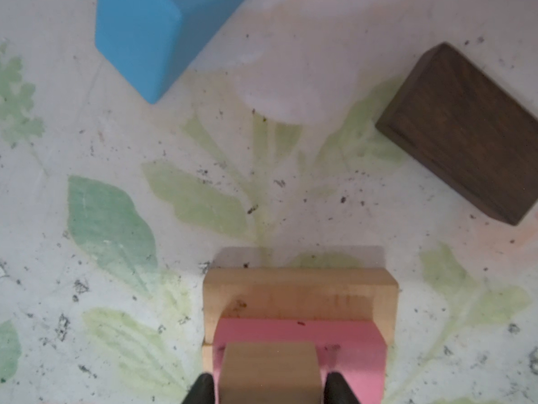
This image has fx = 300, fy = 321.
Tell me the up/down offset of the tan cube located at (270, 391) relative to the end effector's line of sight in the wrist image. Report lengths in centimetres.
1.1 cm up
